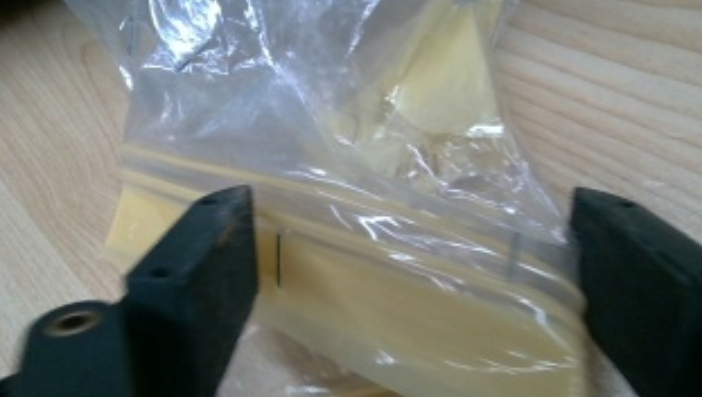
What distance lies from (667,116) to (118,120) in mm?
147

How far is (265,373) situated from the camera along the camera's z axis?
0.289 feet

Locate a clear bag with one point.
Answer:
(344, 161)

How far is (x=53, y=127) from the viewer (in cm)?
15.1

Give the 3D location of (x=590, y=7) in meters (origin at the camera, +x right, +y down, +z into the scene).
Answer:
(0.068, -0.054, 0.136)

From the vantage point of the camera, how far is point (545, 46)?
13.3 centimetres

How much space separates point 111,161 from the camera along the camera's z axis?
0.454 ft

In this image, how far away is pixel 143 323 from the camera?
2.65 inches

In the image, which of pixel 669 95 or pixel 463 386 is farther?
pixel 669 95

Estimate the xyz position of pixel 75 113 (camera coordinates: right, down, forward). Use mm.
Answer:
(-84, -26, 152)

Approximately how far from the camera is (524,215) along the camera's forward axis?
3.62 inches

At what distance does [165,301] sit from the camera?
0.217ft

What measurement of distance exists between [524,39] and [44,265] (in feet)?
0.462

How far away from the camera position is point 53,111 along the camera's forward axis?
154 mm

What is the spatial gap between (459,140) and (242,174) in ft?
0.153

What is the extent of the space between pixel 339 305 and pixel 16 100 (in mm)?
135

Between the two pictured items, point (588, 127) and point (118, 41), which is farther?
point (118, 41)

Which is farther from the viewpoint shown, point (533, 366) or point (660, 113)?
point (660, 113)
